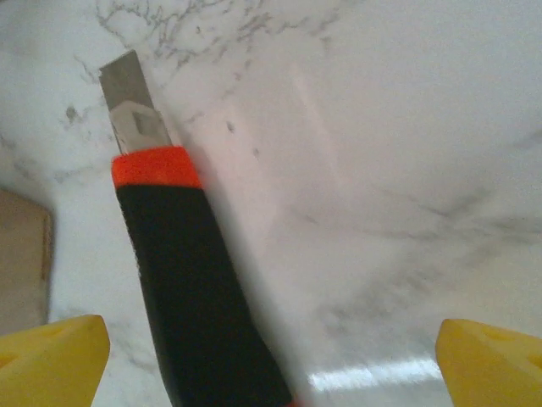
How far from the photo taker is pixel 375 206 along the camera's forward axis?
0.363 ft

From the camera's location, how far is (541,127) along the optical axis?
0.295 ft

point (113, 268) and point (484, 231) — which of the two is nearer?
point (484, 231)

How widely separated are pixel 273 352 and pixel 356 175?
78 millimetres

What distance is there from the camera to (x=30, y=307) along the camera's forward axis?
7.46 inches

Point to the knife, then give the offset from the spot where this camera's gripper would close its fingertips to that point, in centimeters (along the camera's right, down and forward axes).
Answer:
(182, 281), offset (-3.4, -0.7, 3.5)

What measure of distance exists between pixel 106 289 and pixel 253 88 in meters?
0.127

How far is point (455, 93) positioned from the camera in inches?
3.82

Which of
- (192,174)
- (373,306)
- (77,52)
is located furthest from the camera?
(77,52)

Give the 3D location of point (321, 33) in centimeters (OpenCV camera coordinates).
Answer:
(1.7, -5.8, 11.1)

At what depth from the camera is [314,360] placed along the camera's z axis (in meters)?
0.127

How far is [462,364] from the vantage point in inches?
3.31

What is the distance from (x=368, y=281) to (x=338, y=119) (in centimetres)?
5.6

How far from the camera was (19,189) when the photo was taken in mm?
192

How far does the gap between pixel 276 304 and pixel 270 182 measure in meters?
0.048

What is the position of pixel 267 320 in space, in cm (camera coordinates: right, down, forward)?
(-0.1, 4.6, 13.4)

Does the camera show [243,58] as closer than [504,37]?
No

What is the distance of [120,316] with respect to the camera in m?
0.170
